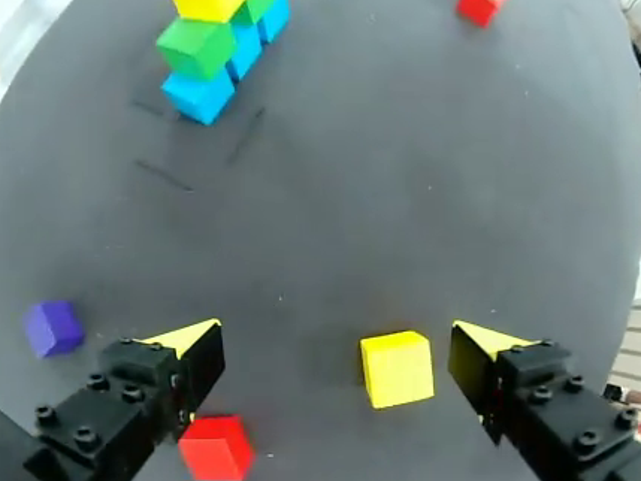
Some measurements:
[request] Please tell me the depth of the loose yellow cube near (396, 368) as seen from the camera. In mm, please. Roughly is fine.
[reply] 136 millimeters
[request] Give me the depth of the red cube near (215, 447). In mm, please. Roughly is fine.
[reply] 132 millimeters
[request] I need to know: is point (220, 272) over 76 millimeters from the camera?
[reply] yep
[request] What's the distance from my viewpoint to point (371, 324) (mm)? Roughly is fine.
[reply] 168 millimeters
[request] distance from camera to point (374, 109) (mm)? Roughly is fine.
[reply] 182 millimeters
